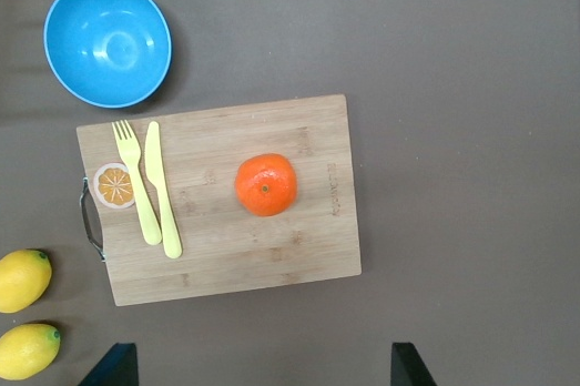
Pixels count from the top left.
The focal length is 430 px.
The gripper should back off from the cutting board at (236, 251); which way should it move sideways? -> right
Is the orange at (265, 180) close enough for the gripper's fingertips, given they can travel 20 centimetres at most? Write 1 for yes and 0 for no. -> 0
Toward the cutting board at (236, 251) in the image: is the orange at (265, 180) moved up or down? -> down
